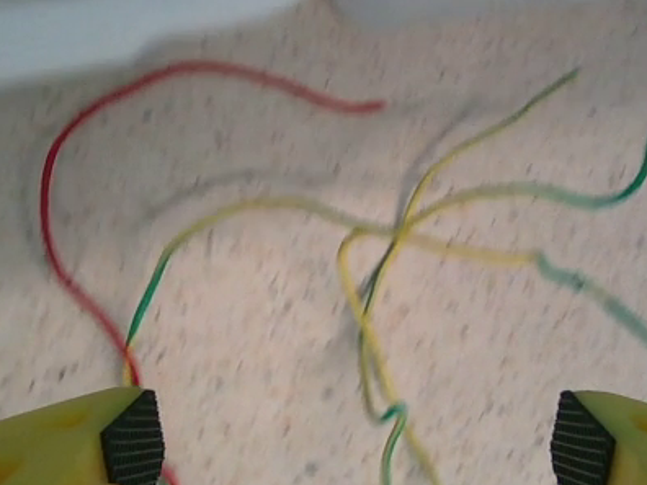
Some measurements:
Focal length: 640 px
### Guess how far the spot at [245, 355] is from the lens. Give it in millimeters.
235 mm

### Is the spot at [103, 75] or is the spot at [593, 191] the farther one from the camera?
the spot at [593, 191]

### Tell me how far into the scene the spot at [352, 195] sits, measured from the camera. Give it in millimeters.
260 mm

### Of the spot at [239, 203] and the spot at [129, 440], which has the smaller depth?
the spot at [129, 440]

### Give me the depth of the spot at [185, 484]. Give it in millimeters.
221 mm

